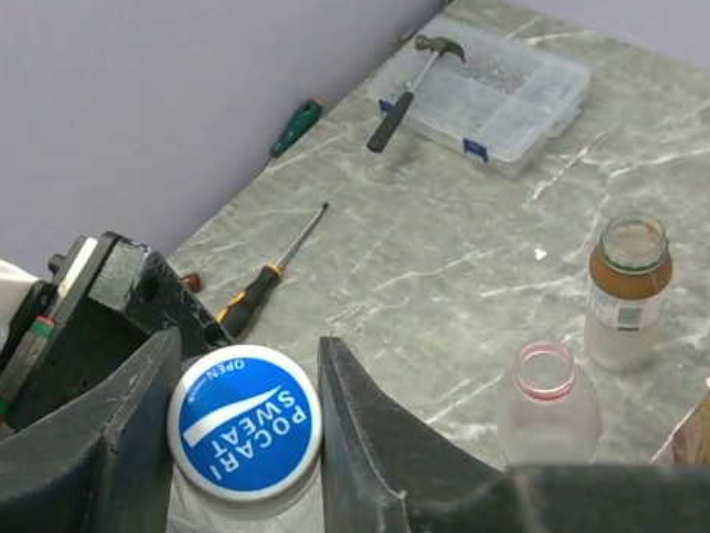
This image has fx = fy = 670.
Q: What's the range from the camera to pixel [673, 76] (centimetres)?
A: I'd estimate 72.9 cm.
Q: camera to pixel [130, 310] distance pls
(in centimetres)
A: Its depth is about 18.2 cm.
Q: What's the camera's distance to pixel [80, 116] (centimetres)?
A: Roughly 62.9 cm from the viewpoint.
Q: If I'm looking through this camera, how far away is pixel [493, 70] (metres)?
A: Approximately 0.742 m.
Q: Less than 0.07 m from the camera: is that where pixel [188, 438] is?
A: No.
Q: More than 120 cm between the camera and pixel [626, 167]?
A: No.
